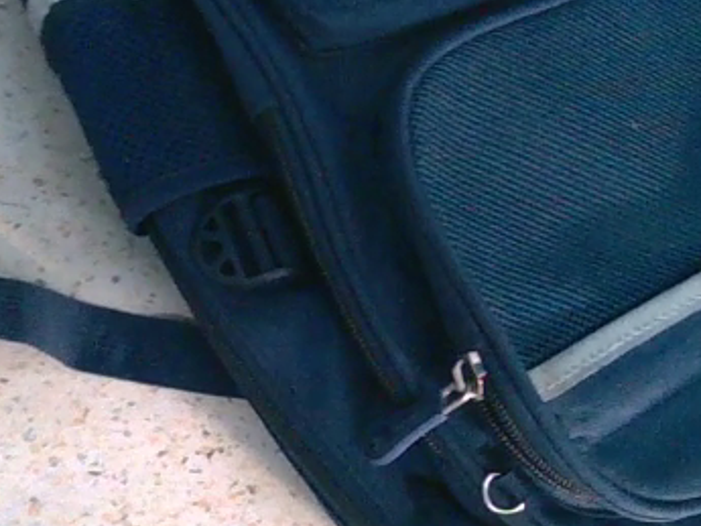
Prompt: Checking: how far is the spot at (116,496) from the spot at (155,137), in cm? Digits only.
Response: 12

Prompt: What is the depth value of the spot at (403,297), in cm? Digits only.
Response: 23

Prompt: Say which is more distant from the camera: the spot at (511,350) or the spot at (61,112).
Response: spot at (61,112)

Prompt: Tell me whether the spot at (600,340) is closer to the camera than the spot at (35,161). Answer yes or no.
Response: yes

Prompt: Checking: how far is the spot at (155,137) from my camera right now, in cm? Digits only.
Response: 25

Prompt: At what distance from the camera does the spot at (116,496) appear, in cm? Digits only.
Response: 26

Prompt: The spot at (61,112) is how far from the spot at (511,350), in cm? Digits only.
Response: 19

